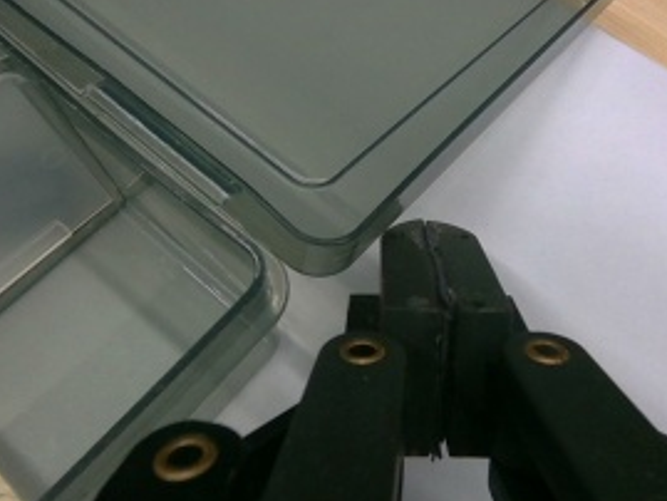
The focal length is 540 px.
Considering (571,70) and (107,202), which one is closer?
(107,202)

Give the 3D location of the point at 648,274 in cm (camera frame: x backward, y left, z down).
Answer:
(-11.5, -7.0, 0.5)

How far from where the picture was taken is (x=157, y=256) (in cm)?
11.5

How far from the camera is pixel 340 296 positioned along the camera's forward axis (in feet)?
0.362

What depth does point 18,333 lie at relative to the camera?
109 mm

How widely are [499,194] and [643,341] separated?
0.044 meters

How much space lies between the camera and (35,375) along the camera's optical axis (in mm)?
106

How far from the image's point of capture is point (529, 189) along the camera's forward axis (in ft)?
0.402

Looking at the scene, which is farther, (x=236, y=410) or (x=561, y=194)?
(x=561, y=194)

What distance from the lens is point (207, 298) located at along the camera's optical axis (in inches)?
4.41

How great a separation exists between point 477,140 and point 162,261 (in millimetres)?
77

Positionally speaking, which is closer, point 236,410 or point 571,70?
point 236,410

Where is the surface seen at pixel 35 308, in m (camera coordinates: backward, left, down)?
(-0.110, 0.058, 0.011)

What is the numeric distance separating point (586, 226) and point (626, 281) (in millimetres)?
15

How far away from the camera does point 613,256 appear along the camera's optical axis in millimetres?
116

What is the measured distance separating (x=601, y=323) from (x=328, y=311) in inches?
2.27

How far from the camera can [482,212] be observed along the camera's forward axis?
4.73 inches

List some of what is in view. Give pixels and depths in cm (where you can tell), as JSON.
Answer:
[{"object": "white mat", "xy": [650, 174], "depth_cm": 12.4}, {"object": "open lid", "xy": [350, 75]}]
